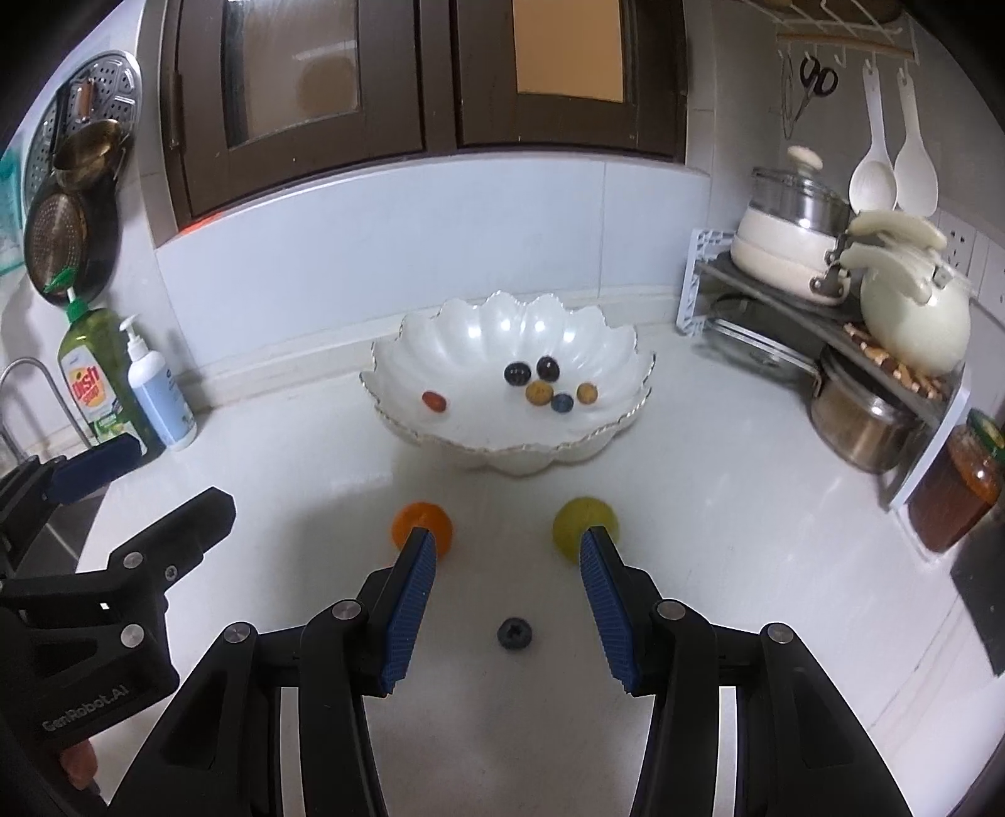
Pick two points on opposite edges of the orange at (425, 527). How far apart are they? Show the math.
Real size ≈ 4.4 cm
Endpoints: (392, 521), (452, 533)
Apparent size = √((452 - 392)² + (533 - 521)²) = 61 px
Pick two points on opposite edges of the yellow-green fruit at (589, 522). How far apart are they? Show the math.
Real size ≈ 4.7 cm
Endpoints: (553, 541), (614, 511)
Apparent size = √((614 - 553)² + (541 - 511)²) = 68 px
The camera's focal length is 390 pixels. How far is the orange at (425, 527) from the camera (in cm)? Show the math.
Distance = focal length · real size / apparent size = 390 · 4.4 / 61 = 28.1 cm
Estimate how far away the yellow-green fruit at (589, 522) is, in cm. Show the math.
Distance = focal length · real size / apparent size = 390 · 4.7 / 68 = 27.0 cm
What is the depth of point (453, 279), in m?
0.46
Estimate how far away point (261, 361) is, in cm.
44.6
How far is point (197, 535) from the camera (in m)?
0.09
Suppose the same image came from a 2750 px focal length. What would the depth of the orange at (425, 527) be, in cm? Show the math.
Distance = focal length · real size / apparent size = 2750 · 4.4 / 61 = 198.4 cm
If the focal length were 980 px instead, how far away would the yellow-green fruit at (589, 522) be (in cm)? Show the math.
Distance = focal length · real size / apparent size = 980 · 4.7 / 68 = 67.7 cm
